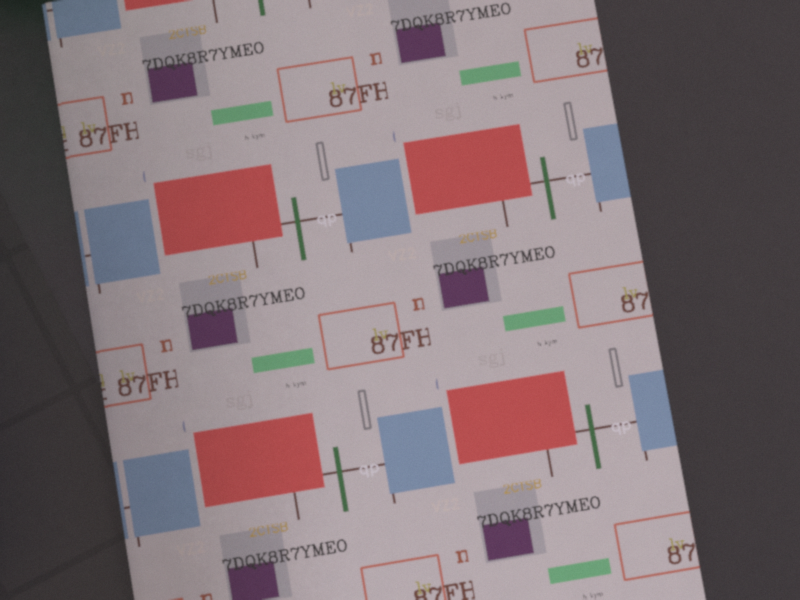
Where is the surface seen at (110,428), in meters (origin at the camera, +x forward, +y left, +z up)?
(0.627, 0.076, -0.034)

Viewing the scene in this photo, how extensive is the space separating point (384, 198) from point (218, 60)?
5.8 centimetres

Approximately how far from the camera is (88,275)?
0.63 m

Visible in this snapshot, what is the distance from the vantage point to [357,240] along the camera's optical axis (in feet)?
2.08

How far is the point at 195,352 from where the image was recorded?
630 millimetres

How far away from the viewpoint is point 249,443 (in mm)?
627

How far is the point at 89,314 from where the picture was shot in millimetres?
646

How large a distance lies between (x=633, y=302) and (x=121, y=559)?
153 millimetres

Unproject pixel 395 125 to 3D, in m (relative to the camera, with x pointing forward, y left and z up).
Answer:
(0.640, 0.001, 0.047)

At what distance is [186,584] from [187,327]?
68mm

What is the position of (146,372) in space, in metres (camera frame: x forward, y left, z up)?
(0.628, 0.067, -0.019)

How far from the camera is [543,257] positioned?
63.6 centimetres

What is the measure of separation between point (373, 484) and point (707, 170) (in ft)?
0.42

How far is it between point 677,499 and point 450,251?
0.09 meters

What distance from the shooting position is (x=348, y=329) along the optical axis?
24.87 inches

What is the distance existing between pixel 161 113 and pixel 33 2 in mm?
53

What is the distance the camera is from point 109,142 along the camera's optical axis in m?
0.64

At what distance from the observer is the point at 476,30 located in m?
0.64
